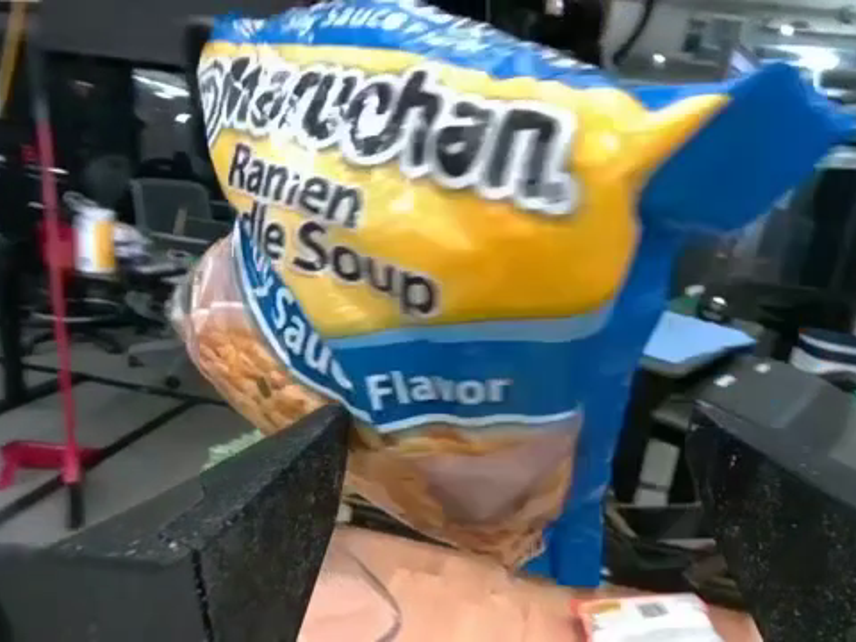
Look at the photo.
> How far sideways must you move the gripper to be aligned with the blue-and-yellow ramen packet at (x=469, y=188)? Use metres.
Left: 0.009m
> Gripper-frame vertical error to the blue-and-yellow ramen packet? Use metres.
Up: 0.045m
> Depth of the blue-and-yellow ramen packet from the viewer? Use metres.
0.091m
